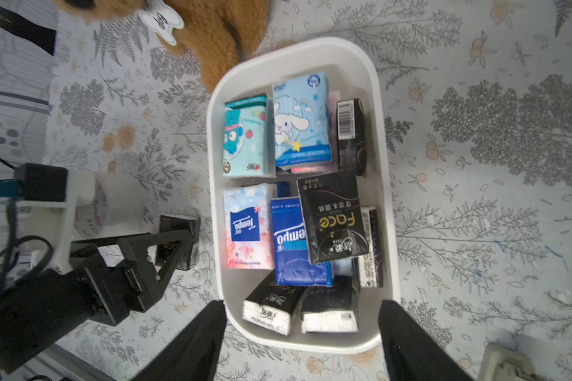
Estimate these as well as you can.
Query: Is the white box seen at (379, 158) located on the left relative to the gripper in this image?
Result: No.
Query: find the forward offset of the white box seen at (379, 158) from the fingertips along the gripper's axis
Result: 96 mm.
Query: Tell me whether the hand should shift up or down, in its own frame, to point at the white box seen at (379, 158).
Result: Up.
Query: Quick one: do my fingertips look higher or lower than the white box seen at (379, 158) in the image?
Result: Lower.
